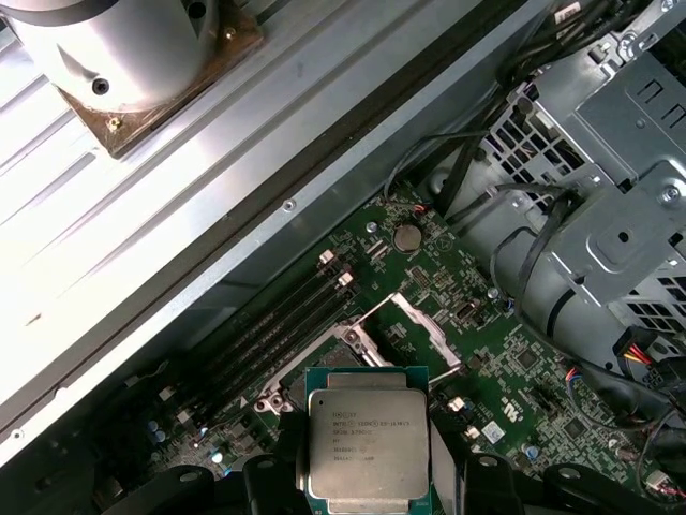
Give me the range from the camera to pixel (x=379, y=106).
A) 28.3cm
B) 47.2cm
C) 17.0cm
C)
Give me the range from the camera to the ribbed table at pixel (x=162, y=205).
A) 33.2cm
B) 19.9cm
A)
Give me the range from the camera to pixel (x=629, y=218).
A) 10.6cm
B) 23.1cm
B)
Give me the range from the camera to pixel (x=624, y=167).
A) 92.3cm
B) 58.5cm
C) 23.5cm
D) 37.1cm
C)
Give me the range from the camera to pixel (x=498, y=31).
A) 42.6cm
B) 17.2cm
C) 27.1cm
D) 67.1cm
B)
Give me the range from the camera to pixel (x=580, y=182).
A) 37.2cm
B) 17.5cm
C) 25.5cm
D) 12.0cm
C)
